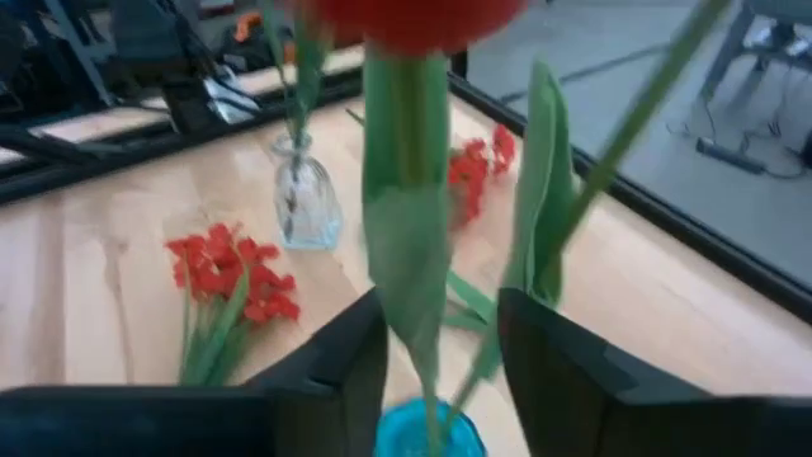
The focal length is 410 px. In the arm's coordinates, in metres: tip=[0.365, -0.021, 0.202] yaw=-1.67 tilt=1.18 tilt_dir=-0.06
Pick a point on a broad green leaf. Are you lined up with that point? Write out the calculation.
Broad green leaf: pixel (404, 191)
Where the gripper would land, going straight down: (448, 301)
Offset right in the image ≈ -0.009 m
Offset up in the image ≈ 0.007 m
Image right, in the arm's axes = (cos(yaw), sin(yaw)) = (cos(-1.67), sin(-1.67)) = (-0.099, -0.995)
Image up, in the arm's axes = (-sin(yaw), cos(yaw)) = (0.995, -0.099)
Move = offset right × image right + offset up × image up = -0.009 × (-0.099, -0.995) + 0.007 × (0.995, -0.099) = (0.008, 0.008) m
Target = tip + move = (0.365, -0.021) + (0.008, 0.008) = (0.373, -0.013) m
Length of the move = √(0.008² + 0.008²) = 0.011 m
Lined up (within 0.02 m)? 0.011 < 0.02, so yes
